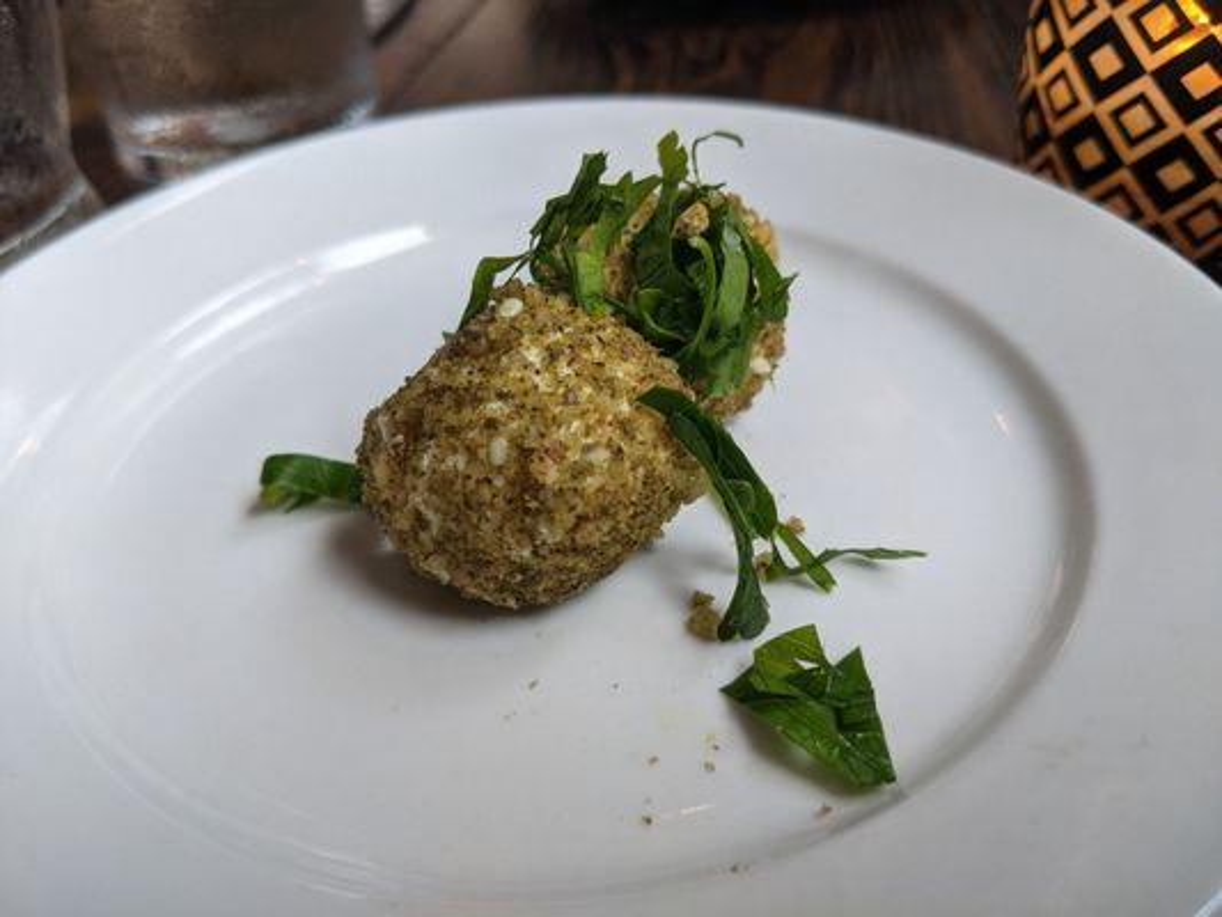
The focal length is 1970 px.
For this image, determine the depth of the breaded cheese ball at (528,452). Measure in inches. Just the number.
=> 10
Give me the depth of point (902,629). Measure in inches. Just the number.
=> 10
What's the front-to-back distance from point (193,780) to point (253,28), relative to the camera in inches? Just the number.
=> 5
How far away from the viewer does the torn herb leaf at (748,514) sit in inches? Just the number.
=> 10
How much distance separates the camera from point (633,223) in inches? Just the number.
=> 11
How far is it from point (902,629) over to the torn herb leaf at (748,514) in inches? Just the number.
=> 1
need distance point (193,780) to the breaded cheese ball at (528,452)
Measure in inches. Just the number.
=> 2
